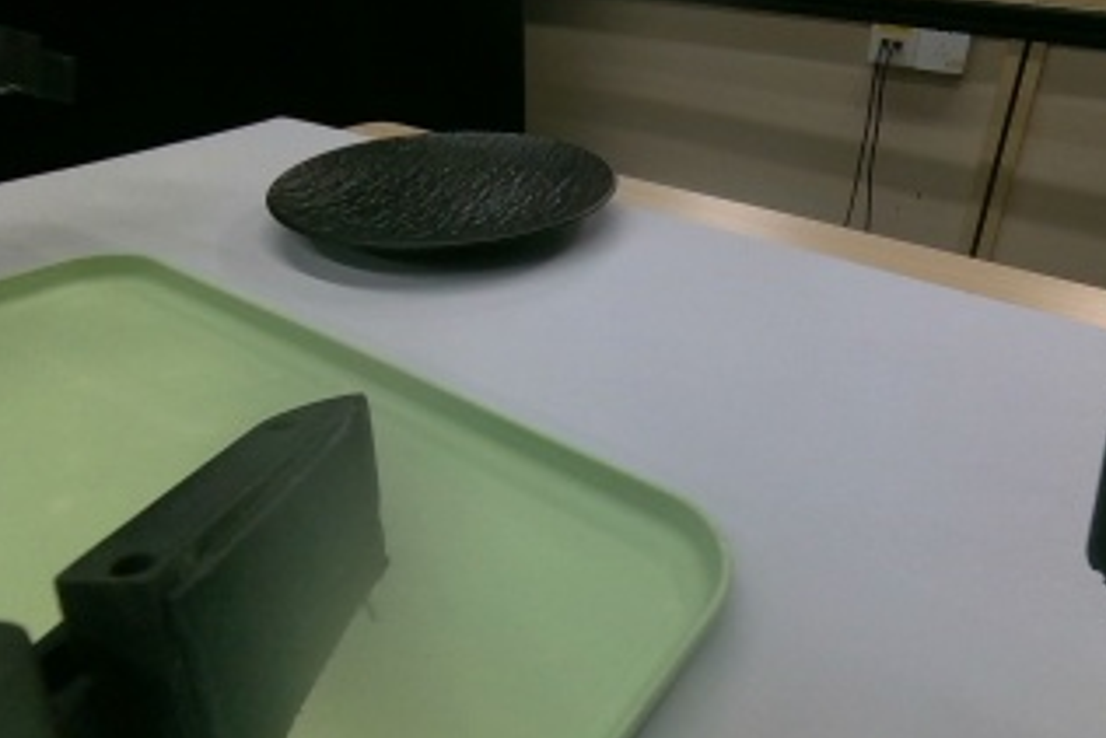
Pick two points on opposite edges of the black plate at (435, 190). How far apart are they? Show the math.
Real span ≈ 19.9 cm
Edges: (271, 211), (613, 184)
Span in the image = √((613 − 271)² + (211 − 184)²) = 343 px
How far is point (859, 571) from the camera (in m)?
0.238
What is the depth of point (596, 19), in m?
1.665
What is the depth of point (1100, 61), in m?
1.238
